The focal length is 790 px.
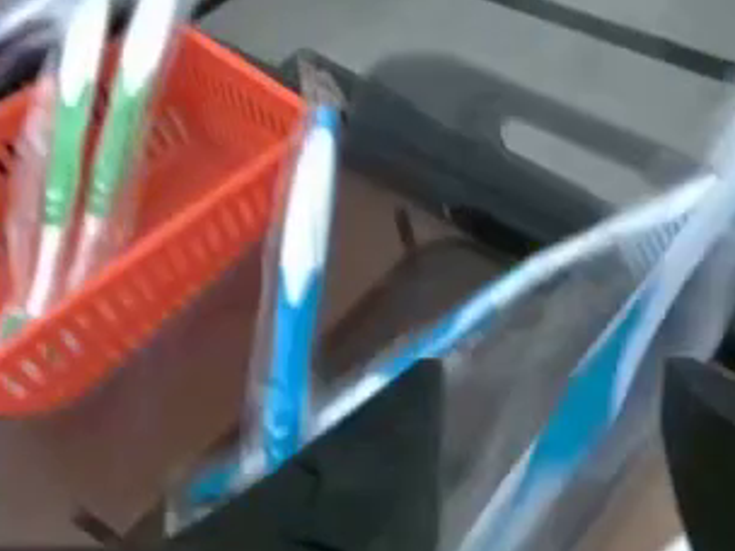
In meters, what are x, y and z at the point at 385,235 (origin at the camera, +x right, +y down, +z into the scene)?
(0.008, -0.016, 0.313)

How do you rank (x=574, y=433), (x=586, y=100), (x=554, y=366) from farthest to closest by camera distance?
(x=586, y=100) > (x=554, y=366) > (x=574, y=433)

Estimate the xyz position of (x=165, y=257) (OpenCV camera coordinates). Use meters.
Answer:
(-0.064, -0.006, 0.264)

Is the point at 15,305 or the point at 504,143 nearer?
the point at 504,143

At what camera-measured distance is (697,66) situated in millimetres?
1556

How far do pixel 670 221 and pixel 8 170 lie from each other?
0.849 ft

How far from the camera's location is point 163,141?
35.7 cm

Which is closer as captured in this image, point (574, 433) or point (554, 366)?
point (574, 433)

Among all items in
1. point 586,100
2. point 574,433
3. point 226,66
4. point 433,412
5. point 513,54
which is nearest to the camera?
point 433,412

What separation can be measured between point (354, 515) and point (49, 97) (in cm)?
29.0

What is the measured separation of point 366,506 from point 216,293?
241 mm

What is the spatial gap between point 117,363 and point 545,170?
6.23 inches

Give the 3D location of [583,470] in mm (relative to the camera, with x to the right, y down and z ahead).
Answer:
(49, 44, 172)

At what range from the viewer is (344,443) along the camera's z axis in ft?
0.258

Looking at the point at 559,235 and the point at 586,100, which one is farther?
the point at 586,100

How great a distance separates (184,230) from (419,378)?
0.589 feet

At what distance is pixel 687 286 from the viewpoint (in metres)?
0.171

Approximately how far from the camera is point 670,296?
0.560 feet

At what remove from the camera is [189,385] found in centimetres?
28.9

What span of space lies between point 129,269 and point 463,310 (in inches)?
4.29

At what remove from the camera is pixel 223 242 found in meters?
0.276

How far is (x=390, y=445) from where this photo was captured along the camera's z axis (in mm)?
78

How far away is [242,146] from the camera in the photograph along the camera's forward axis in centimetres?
34.0
